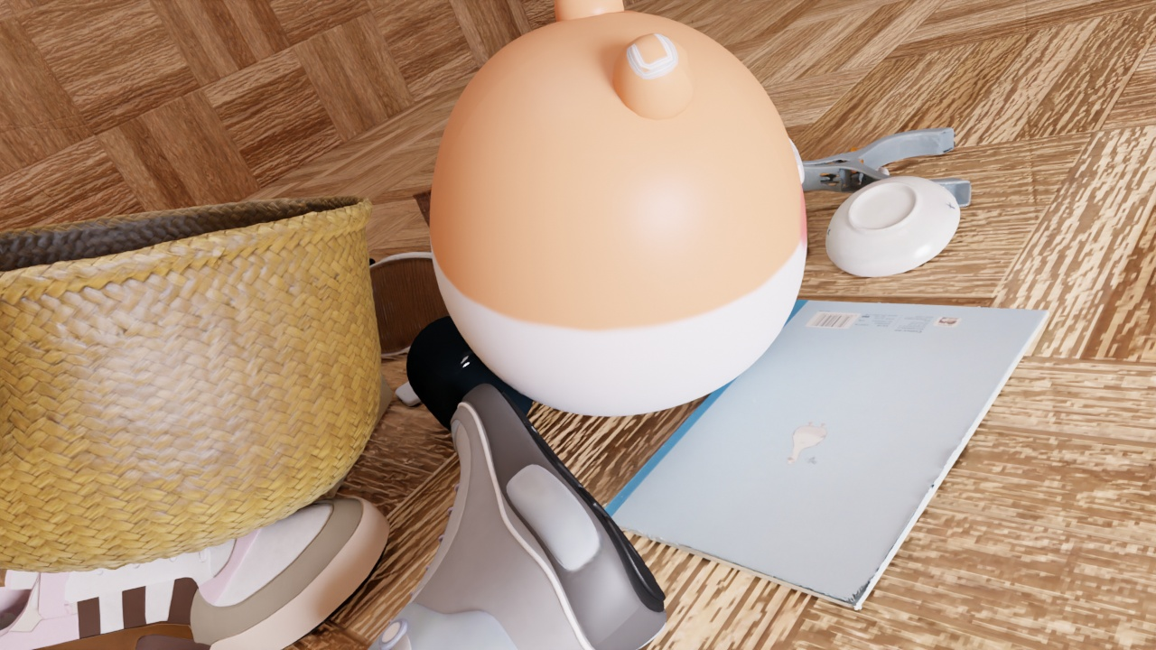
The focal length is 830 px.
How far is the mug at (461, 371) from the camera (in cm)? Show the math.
Opposite edges: (434, 321), (526, 415)
True size ≈ 10.8 cm
Apparent size = √((526 - 434)² + (415 - 321)²) = 132 px
Depth = focal length · true size / apparent size = 830 · 10.8 / 132 = 67.9 cm
